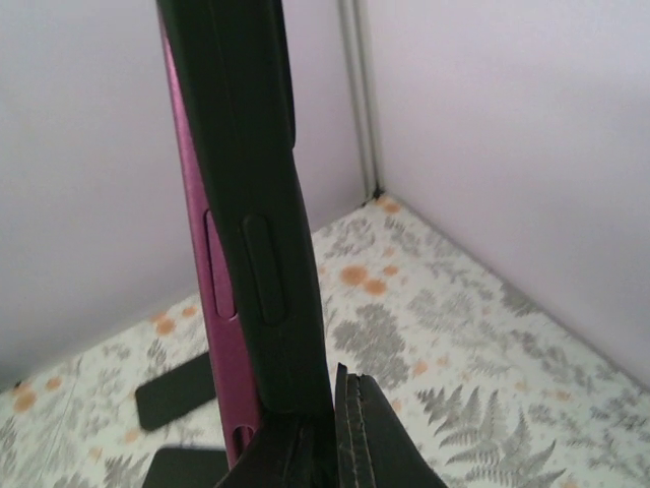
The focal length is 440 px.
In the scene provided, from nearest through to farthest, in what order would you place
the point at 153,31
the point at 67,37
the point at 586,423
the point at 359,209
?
the point at 586,423
the point at 67,37
the point at 153,31
the point at 359,209

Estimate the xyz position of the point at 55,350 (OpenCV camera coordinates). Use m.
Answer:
(-0.424, 0.167, 0.674)

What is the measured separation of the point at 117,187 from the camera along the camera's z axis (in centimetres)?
58.7

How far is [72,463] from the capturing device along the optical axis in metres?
0.505

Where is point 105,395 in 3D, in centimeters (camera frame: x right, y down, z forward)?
(-29.0, 20.0, 56.6)

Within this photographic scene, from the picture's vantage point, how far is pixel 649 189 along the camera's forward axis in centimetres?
36.3

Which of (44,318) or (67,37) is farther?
(44,318)

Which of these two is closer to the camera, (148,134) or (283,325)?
(283,325)

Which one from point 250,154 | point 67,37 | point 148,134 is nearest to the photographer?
point 250,154

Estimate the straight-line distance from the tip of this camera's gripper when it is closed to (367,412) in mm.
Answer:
23

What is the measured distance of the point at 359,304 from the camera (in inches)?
23.82

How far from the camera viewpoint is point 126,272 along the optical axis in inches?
26.04

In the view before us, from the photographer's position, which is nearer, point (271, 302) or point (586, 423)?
point (271, 302)

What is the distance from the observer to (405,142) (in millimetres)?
668

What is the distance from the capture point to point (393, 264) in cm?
64.9

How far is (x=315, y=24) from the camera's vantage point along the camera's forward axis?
60.4 cm

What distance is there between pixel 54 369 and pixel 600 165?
2.357ft

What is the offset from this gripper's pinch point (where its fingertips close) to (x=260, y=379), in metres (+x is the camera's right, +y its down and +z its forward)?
(-0.011, -0.013, -0.026)

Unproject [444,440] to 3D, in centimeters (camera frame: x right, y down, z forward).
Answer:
(12.5, 20.6, 45.4)

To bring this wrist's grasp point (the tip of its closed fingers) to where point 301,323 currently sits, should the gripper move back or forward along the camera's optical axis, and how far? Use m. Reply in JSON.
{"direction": "back", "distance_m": 0.030}

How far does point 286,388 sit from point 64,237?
0.625 m

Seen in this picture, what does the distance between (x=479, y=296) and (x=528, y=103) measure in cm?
25.6

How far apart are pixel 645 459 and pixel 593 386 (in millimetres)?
77

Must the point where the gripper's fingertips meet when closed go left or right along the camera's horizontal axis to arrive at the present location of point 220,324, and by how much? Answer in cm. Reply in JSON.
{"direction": "left", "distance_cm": 1.8}

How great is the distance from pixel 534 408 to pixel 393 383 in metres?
0.152

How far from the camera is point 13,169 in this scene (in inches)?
20.25

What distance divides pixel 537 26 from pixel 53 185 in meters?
0.567
